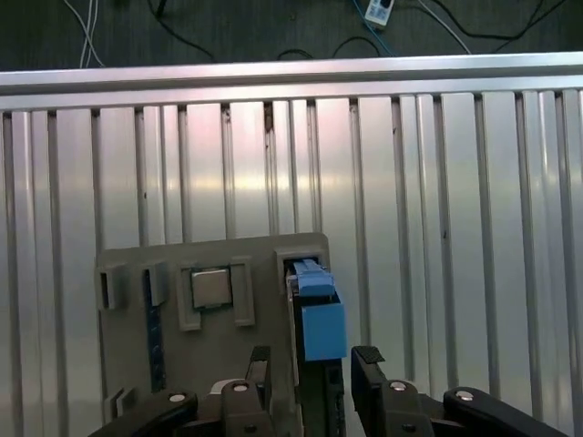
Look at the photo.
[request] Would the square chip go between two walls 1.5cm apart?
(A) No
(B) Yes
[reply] A
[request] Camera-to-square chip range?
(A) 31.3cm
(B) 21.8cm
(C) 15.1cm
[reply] A
